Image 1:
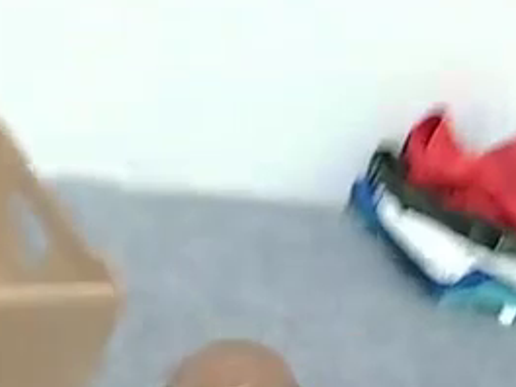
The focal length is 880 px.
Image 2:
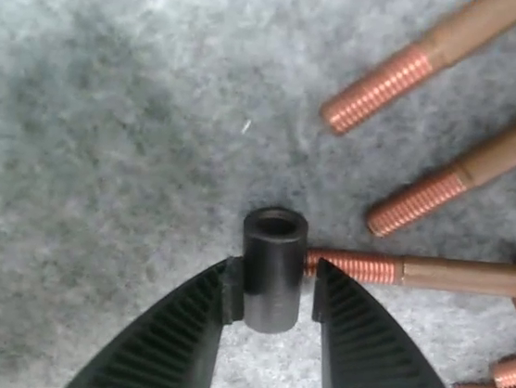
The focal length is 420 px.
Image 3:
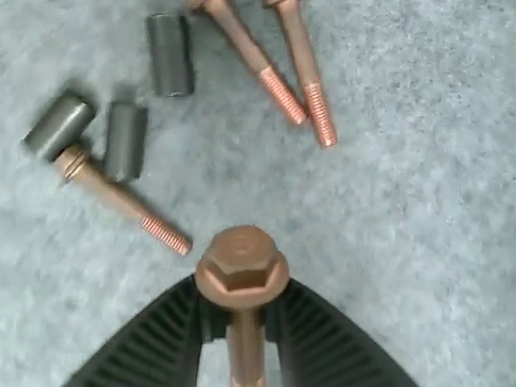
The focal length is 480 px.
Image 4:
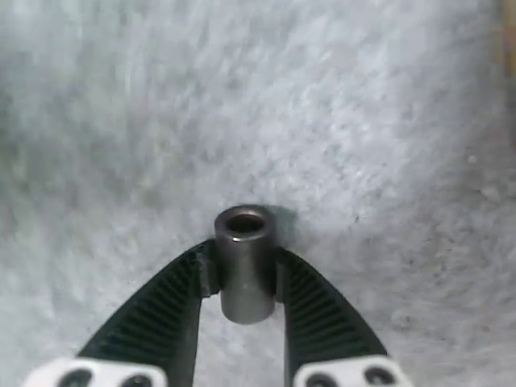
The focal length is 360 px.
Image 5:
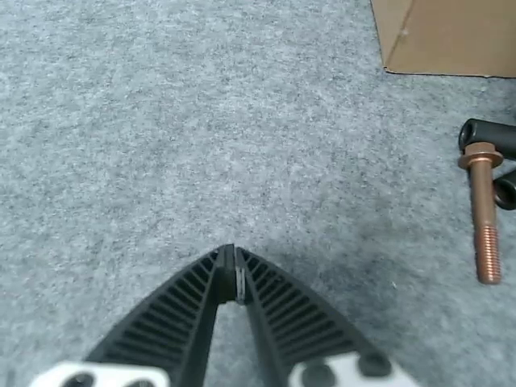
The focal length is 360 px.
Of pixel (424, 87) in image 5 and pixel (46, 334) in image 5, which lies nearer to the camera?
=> pixel (46, 334) in image 5
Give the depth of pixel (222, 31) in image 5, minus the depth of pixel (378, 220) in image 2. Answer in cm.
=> 14.1 cm
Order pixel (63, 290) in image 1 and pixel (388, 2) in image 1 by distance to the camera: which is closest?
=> pixel (63, 290) in image 1
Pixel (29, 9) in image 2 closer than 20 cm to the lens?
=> yes
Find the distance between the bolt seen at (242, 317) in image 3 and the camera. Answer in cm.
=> 12.6 cm
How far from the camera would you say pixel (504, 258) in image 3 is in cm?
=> 23.6 cm
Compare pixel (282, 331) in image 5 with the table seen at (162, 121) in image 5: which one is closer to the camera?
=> pixel (282, 331) in image 5
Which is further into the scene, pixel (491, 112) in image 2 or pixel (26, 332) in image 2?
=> pixel (26, 332) in image 2
